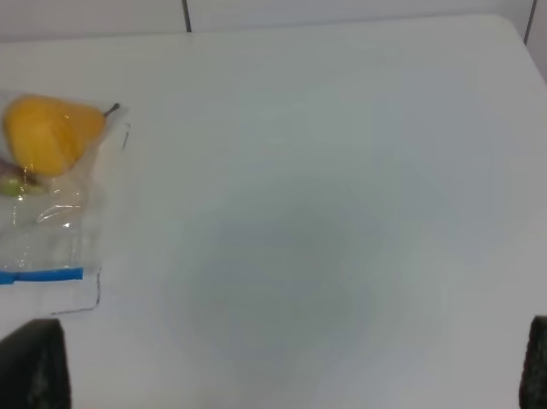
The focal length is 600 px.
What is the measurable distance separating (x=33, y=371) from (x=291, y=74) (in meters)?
0.57

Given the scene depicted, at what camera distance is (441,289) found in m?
0.45

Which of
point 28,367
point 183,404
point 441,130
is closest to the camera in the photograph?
point 28,367

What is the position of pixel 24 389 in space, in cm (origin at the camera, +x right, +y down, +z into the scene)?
(-4.2, 3.1, 10.1)

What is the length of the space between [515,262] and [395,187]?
0.12 metres

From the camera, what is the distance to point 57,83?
26.05 inches

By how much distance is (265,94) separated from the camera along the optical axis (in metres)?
0.62

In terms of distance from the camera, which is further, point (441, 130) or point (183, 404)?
point (441, 130)

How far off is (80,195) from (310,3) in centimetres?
35.1

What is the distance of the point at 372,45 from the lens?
0.67 meters

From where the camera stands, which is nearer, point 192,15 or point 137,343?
point 137,343

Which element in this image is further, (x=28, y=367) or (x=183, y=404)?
(x=183, y=404)

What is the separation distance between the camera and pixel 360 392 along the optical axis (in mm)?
395

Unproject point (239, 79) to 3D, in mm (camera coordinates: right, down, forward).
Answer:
(-36, -135, 644)

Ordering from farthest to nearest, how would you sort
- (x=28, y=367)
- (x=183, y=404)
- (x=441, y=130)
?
(x=441, y=130) > (x=183, y=404) > (x=28, y=367)

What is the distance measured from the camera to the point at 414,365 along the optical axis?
15.94 inches

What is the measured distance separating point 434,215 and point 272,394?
7.94 inches

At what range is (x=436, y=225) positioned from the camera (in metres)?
0.49

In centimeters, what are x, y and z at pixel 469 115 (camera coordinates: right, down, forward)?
(18.7, -8.4, 57.7)

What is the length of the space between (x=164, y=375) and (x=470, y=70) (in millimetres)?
434

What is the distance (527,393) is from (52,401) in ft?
0.30

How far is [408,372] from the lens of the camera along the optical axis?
0.40m

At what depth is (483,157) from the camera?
1.762 ft
